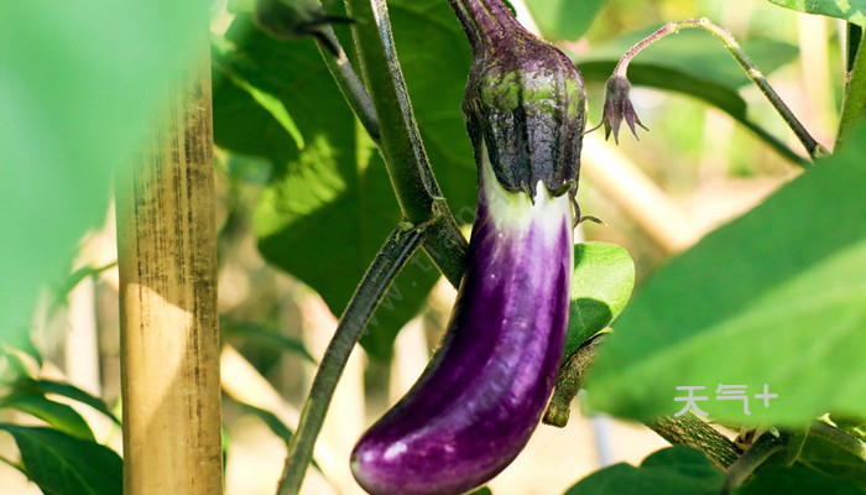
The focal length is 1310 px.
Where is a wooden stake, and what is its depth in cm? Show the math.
Location: (170, 302)
Edges: (170, 491), (203, 57)
Span in the image = √((203 − 170)² + (491 − 57)²) = 435 px
True span ≈ 16.1 cm
Distance = focal length × true span / span in the image = 1310 × 16.1 / 435 = 48.5 cm
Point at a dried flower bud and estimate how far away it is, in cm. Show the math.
Location: (617, 108)
Edges: (616, 74), (617, 144)
Span in the image = √((617 − 616)² + (144 − 74)²) = 70 px
True span ≈ 2.7 cm
Distance = focal length × true span / span in the image = 1310 × 2.7 / 70 = 50.5 cm
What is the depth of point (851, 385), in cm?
32.5
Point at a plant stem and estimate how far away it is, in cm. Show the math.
Location: (742, 62)
Edges: (658, 30), (827, 151)
Span in the image = √((827 − 658)² + (151 − 30)²) = 208 px
True span ≈ 8.8 cm
Distance = focal length × true span / span in the image = 1310 × 8.8 / 208 = 55.4 cm
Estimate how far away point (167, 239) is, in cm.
48.2
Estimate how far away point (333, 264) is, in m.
0.74
